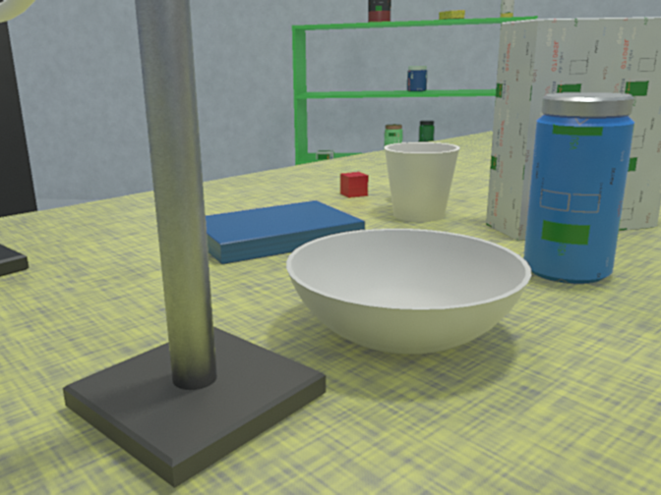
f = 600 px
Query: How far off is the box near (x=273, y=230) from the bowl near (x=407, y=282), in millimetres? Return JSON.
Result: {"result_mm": 168}
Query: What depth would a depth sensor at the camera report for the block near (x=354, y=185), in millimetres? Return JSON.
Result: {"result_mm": 793}
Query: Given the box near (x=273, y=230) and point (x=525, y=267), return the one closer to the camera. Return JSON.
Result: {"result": "point (x=525, y=267)"}
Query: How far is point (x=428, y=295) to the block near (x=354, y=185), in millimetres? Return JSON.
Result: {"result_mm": 362}
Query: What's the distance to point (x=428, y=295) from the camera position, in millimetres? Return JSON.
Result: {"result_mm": 454}
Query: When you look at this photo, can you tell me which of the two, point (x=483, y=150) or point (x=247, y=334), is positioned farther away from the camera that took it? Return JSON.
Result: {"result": "point (x=483, y=150)"}
